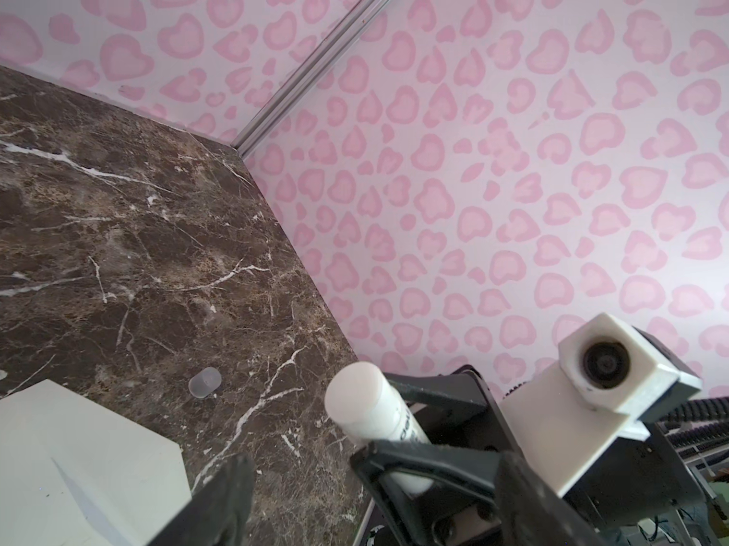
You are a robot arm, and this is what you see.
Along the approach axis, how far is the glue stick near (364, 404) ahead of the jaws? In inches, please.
0.9 inches
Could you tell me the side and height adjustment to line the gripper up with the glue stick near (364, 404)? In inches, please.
Left 0.1 inches, then up 0.1 inches
